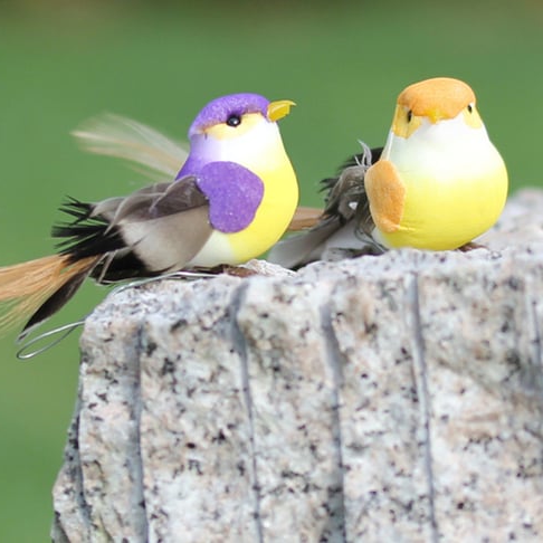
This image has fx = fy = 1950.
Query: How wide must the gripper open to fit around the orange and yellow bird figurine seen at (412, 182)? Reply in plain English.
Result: A gripper closing on the orange and yellow bird figurine seen at (412, 182) needs an opening of about 0.036 meters.
